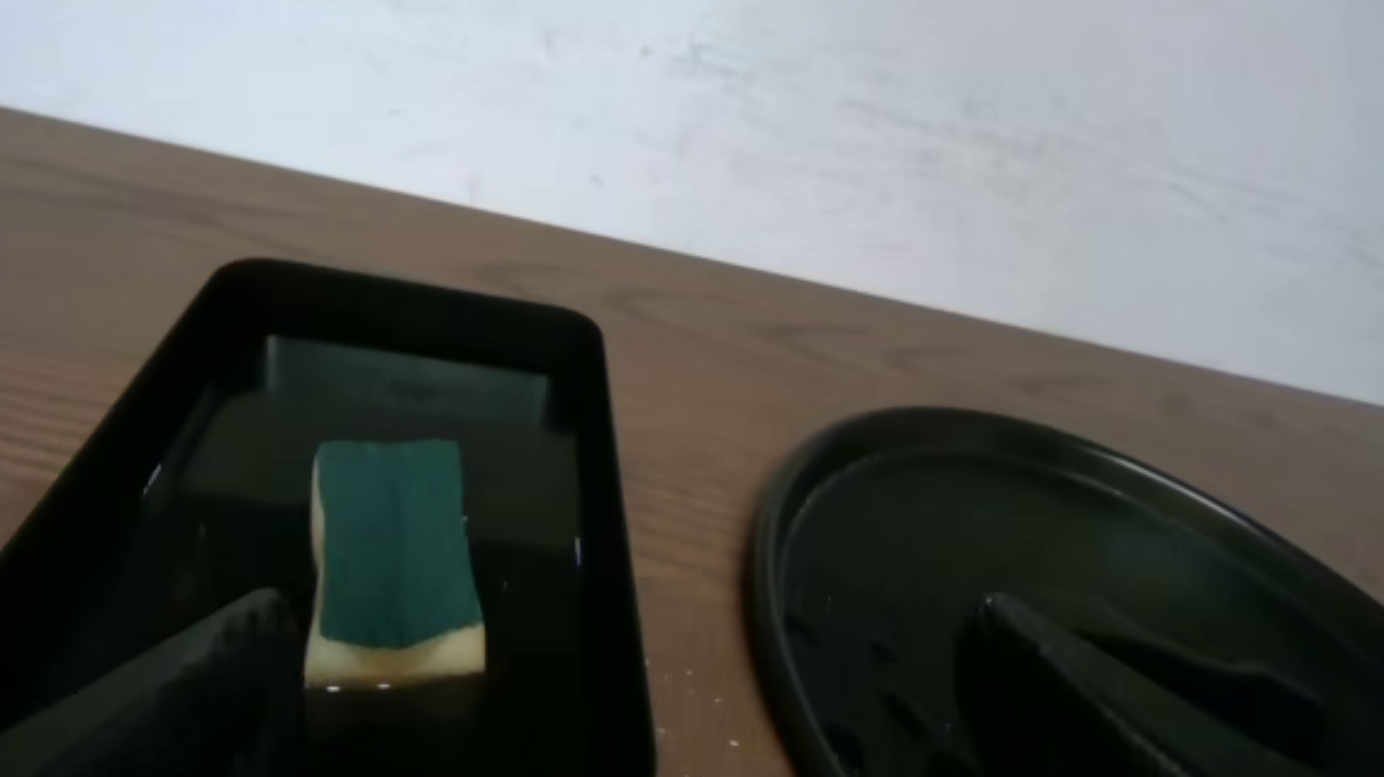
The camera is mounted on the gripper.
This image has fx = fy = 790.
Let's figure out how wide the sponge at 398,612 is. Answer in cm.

4.8 centimeters wide.

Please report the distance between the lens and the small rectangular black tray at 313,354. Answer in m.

The depth is 0.399 meters.

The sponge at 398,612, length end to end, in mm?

About 88 millimeters.

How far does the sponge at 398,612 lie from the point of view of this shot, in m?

Estimated at 0.248 meters.

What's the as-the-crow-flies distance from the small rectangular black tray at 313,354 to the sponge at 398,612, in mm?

193 millimeters or so.

